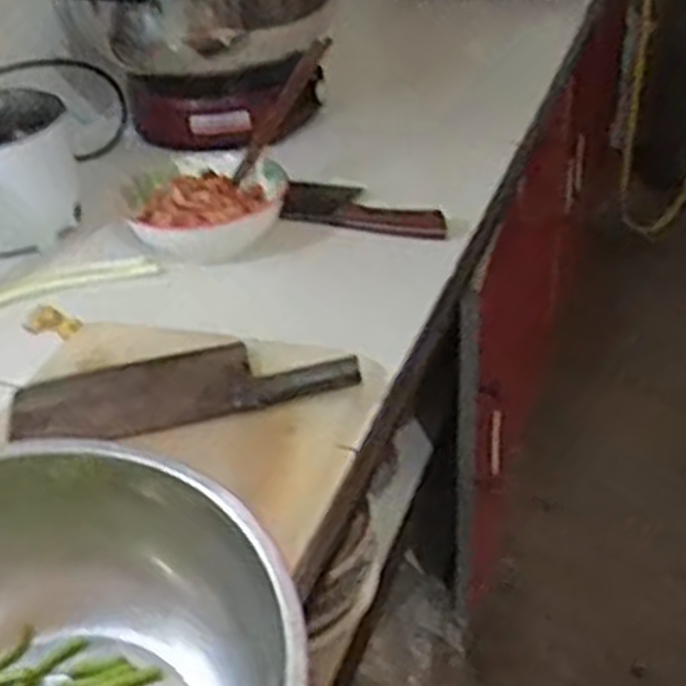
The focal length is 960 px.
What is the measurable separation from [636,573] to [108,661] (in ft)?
3.779

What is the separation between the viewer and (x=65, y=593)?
55.4 centimetres

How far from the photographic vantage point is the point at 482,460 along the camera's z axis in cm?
123.0

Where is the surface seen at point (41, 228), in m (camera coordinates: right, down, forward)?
(-0.318, -0.120, 1.017)

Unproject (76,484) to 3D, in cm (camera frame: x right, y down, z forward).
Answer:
(-15.0, 8.0, 54.0)

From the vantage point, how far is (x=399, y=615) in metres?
1.254

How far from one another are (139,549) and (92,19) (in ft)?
2.575

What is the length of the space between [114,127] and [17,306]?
0.406 metres

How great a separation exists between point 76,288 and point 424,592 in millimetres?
624

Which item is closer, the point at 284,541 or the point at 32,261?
the point at 284,541

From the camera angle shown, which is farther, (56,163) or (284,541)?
(56,163)

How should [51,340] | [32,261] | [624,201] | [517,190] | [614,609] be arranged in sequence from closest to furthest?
[51,340] → [32,261] → [614,609] → [517,190] → [624,201]

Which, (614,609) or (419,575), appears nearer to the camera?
(419,575)

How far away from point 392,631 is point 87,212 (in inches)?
25.80

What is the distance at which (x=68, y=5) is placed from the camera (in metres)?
1.102

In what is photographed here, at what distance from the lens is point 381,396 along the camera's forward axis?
773 millimetres

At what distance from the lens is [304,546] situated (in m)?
0.678

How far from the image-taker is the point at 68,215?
41.50 inches

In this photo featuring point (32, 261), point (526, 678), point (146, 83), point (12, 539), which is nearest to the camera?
point (12, 539)

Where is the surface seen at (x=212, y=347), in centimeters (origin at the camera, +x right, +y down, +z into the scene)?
(-11.4, 0.4, 83.7)

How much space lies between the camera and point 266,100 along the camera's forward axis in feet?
4.011

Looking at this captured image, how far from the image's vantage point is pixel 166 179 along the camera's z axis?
3.337 feet

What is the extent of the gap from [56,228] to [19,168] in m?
0.077
